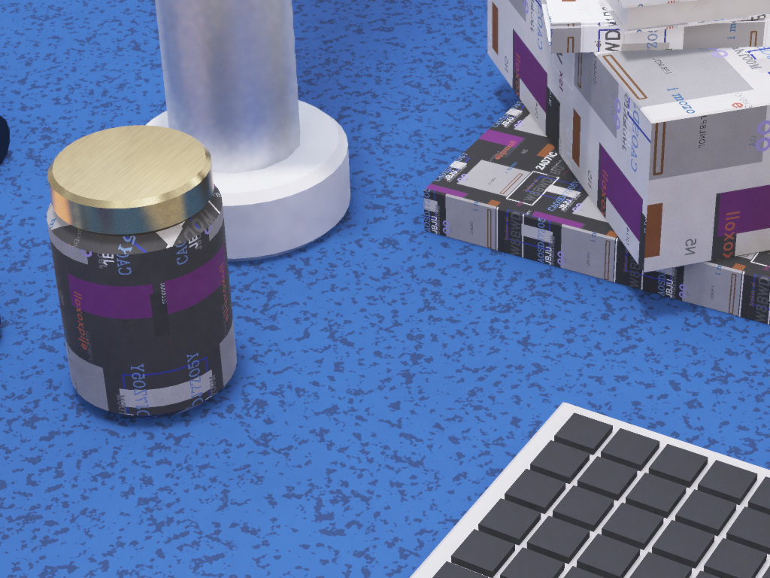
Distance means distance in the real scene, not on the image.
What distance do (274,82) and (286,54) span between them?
14 millimetres

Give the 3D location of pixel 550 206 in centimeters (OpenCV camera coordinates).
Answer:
(7.2, -3.6, 81.2)

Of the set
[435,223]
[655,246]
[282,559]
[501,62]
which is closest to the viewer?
[282,559]

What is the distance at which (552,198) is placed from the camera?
81.8 cm

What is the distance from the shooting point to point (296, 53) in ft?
3.27

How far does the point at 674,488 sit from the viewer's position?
25.97 inches

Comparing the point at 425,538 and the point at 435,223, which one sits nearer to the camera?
the point at 425,538

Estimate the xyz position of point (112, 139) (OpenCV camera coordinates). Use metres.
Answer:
(-0.104, -0.057, 0.714)

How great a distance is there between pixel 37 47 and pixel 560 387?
0.41 meters

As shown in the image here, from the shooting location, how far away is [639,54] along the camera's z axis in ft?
2.54

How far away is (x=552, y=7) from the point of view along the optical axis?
0.79 metres

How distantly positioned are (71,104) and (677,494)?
1.416 ft

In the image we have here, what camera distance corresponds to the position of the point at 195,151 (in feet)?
2.31

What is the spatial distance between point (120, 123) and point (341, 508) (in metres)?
0.32

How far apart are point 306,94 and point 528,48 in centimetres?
13.9

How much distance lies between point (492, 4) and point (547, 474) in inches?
12.48

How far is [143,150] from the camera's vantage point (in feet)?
2.32

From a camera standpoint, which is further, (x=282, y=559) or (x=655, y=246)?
(x=655, y=246)

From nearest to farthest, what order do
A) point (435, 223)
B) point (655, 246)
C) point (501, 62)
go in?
point (655, 246) < point (435, 223) < point (501, 62)

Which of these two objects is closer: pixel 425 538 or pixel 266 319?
pixel 425 538

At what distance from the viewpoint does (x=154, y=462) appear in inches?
27.89

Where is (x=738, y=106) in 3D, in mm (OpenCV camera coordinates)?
(139, -72, 735)

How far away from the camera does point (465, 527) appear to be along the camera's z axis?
65.0cm
